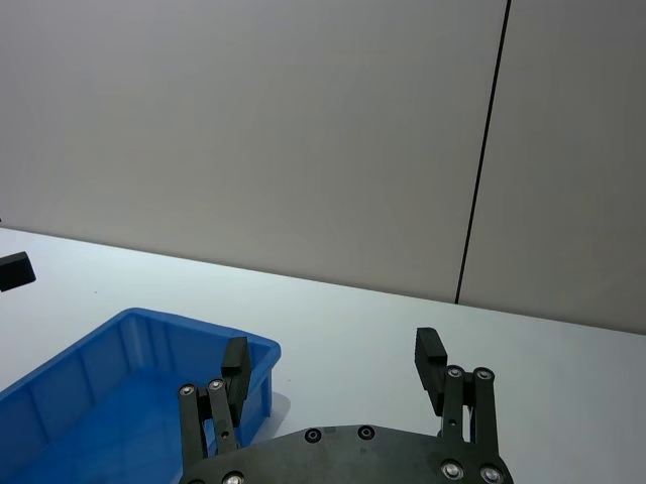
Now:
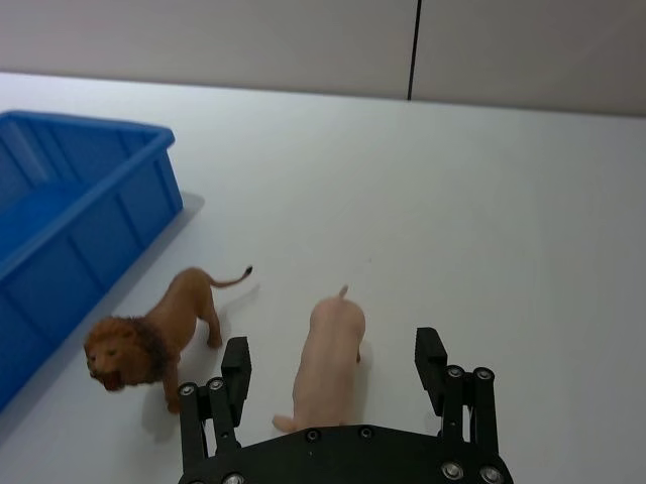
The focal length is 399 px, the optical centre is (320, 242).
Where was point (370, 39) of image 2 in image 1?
[425, 253]
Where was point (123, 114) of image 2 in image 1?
[203, 297]
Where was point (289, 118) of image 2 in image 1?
[353, 315]
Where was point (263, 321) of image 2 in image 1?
out of view
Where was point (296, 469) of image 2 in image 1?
on the gripper
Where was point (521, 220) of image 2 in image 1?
[593, 450]
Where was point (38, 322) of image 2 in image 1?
out of view
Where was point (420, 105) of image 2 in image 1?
[467, 308]
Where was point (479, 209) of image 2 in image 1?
[550, 433]
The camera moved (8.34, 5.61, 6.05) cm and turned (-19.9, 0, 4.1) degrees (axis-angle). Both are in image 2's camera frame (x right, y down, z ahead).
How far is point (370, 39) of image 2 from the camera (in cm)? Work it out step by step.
Match in image 1: (425, 253)
Lens distortion: small
Without the rotation = (425, 253) rotated by (19.9, 0, -4.1) degrees = (426, 102)
Shift in y = 102 - 39 = 63 px
Pixels from centre = 102 - 242 = -140 px
Depth = (focal length · move down - pixels from centre · move ahead) / shift = (399 · 5.61 - (-140) · 6.05) / 63 = (2238.39 - (-847)) / 63 = 3085.39 / 63 = 49.0 cm
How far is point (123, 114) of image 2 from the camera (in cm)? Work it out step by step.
Match in image 1: (203, 297)
Lens distortion: small
Without the rotation = (203, 297) rotated by (19.9, 0, -4.1) degrees = (201, 165)
Shift in x = 201 - 123 = 78 px
Pixels from centre = 201 - 320 = -119 px
Depth = (focal length · move right - pixels from centre · move ahead) / shift = (399 · 8.34 - (-119) · 6.05) / 78 = (3327.66 - (-719.95)) / 78 = 4047.61 / 78 = 51.9 cm
